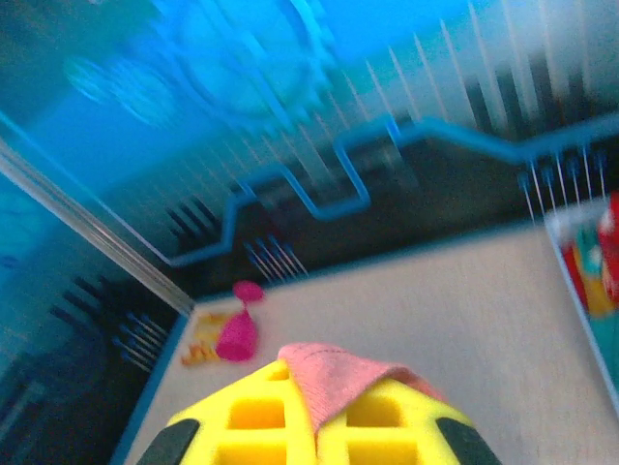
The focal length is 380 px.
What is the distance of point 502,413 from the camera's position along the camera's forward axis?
50.5 cm

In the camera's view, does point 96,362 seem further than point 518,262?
Yes

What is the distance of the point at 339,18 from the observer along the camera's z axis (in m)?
0.524

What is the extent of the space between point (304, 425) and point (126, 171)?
0.867 m

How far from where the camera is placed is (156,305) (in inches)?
41.78

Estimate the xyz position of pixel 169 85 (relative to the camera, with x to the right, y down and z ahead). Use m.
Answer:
(-0.243, -0.259, 0.647)

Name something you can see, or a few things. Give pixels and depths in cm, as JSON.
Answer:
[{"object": "orange-yellow packet", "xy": [198, 341], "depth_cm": 91.0}, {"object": "magenta goblet", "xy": [234, 336], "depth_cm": 79.6}]

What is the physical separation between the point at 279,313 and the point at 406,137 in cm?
48.6

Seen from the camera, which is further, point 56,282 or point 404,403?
point 56,282

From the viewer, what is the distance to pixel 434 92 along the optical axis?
572 millimetres

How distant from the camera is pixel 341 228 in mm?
808

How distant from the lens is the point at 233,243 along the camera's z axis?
913mm

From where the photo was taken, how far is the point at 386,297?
74.7 cm

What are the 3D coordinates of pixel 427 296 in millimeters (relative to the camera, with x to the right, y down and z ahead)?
(214, 112, 699)

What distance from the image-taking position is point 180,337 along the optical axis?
102.9 cm

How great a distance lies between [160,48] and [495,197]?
0.625m

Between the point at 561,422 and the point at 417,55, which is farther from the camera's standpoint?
the point at 417,55

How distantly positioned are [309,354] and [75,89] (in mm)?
792
